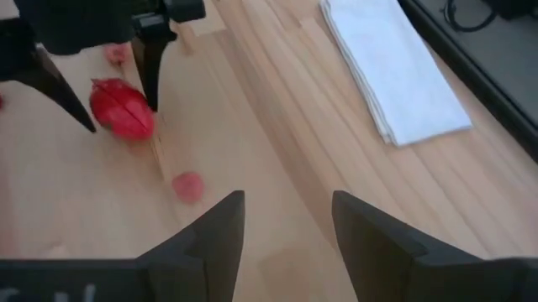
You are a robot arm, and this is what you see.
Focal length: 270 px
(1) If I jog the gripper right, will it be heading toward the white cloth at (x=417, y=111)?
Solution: Yes
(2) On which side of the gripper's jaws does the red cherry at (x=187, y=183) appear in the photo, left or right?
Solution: left
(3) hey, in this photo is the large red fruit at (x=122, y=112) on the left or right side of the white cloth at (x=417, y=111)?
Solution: left
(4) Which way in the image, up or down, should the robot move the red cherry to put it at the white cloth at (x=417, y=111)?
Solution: up
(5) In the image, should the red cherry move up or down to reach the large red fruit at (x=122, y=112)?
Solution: up
